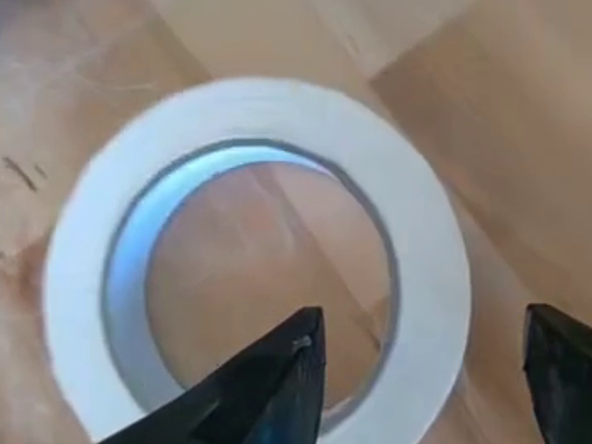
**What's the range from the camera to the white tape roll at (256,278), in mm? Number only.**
169

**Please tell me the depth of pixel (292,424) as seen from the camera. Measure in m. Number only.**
0.077

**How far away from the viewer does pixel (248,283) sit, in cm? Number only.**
16.9

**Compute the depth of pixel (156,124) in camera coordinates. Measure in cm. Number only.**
16.2

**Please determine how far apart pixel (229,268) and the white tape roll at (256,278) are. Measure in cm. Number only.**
0.9

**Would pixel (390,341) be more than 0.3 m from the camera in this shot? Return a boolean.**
false

